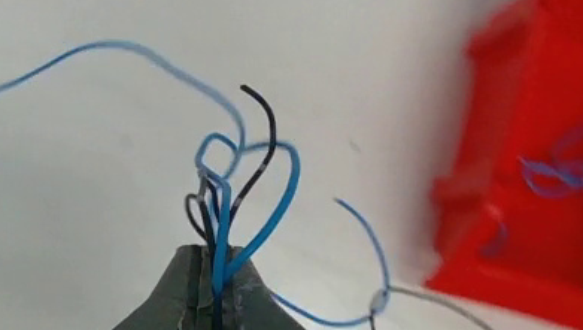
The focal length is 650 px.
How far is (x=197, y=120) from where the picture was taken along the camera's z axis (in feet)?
1.211

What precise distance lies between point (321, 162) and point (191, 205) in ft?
0.261

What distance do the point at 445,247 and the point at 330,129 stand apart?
9.3 centimetres

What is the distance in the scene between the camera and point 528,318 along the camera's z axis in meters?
0.387

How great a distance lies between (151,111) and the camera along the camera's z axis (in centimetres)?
36.5

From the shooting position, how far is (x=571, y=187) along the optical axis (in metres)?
0.401

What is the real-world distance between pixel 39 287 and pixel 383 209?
0.200 metres

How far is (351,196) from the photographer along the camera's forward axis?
1.243 ft

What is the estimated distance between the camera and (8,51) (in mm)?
355

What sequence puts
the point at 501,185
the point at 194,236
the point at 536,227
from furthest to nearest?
the point at 536,227
the point at 194,236
the point at 501,185

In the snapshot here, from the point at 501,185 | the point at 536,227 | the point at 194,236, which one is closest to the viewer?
the point at 501,185

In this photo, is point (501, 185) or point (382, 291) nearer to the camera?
point (501, 185)

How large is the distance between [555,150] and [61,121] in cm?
29.2

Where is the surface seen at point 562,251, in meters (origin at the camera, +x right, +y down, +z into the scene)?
(0.157, 0.051, 0.394)

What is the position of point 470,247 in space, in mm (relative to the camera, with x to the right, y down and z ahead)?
(88, 42, 334)

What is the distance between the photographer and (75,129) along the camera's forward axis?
35.5cm

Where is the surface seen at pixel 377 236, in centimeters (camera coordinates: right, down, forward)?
(4.8, 4.2, 37.8)

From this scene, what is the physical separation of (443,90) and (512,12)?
0.212 feet

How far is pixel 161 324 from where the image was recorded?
92mm

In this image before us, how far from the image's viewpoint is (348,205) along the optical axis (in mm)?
378

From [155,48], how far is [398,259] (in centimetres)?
18.7
